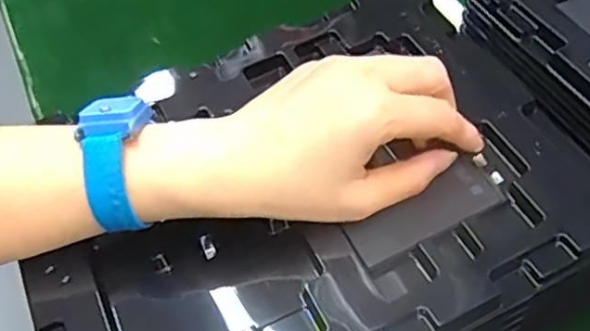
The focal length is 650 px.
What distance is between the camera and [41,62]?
54.0cm

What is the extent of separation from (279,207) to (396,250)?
0.061 meters

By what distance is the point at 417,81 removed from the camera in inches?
11.97

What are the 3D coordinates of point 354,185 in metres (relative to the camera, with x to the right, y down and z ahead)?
(0.028, 0.010, 0.305)

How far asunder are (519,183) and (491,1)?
0.149 m

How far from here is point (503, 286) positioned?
0.973ft

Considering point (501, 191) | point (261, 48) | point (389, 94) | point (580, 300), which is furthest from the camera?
point (261, 48)

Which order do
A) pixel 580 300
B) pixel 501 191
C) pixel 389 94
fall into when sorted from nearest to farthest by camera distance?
pixel 389 94 → pixel 501 191 → pixel 580 300

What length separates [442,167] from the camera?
32.2 centimetres

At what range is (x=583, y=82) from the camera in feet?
1.214

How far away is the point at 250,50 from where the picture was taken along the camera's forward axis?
400 mm

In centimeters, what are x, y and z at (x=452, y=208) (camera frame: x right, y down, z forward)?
(7.8, 2.1, 31.8)

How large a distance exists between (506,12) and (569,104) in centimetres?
7.6

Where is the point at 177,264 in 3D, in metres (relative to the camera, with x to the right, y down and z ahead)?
(-0.063, 0.053, 0.347)

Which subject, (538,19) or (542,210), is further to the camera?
(538,19)

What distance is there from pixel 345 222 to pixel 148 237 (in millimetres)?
105

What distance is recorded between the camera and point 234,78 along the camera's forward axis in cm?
39.8

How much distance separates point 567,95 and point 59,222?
0.945 feet

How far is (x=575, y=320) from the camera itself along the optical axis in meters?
0.353

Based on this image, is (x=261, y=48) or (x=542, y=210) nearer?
(x=542, y=210)

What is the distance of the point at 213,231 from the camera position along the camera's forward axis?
34.7 cm
